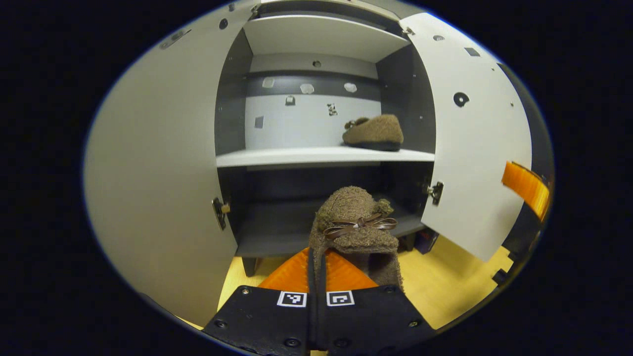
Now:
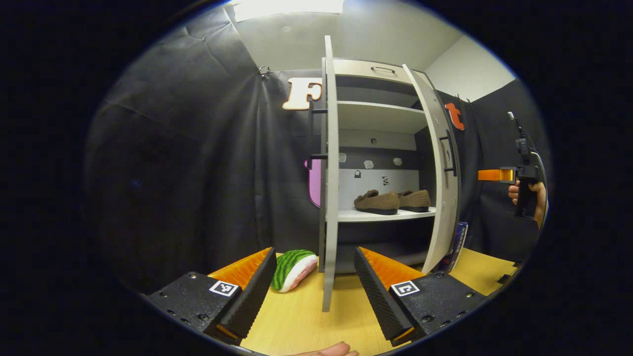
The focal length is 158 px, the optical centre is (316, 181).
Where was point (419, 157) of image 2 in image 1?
[381, 87]
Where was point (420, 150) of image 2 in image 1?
[383, 79]
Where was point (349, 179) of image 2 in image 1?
[277, 108]
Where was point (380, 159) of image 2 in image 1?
[325, 83]
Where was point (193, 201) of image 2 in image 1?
out of view
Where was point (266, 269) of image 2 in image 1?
on the gripper
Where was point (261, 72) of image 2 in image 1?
out of view
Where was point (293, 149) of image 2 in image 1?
hidden
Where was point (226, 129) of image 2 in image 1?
out of view
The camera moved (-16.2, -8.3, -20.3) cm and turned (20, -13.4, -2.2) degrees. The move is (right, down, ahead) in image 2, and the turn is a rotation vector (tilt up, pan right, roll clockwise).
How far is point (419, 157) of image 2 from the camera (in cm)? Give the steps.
Same point in image 1: (381, 87)
Lens distortion: too large to triangulate
Depth by eye ≈ 70.0 cm
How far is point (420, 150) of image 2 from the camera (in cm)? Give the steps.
Same point in image 1: (383, 79)
Lens distortion: too large to triangulate
Depth by eye ≈ 67.6 cm
